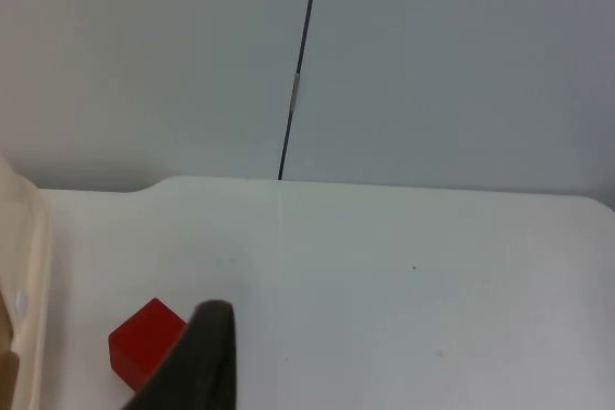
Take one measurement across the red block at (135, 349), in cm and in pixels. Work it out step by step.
Real span ≈ 6.4 cm
Opposite edges: (116, 372), (169, 310)
Span in pixels = √((169 - 116)² + (372 - 310)²) = 82 px
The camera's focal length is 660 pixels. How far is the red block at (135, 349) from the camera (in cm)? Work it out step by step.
Distance from the camera = focal length × real span / span in pixels = 660 × 6.4 / 82 = 51.5 cm
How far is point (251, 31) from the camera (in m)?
0.573
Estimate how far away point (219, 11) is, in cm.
55.7
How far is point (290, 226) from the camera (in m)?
0.668
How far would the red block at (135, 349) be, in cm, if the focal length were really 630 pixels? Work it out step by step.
Distance from the camera = focal length × real span / span in pixels = 630 × 6.4 / 82 = 49.2 cm
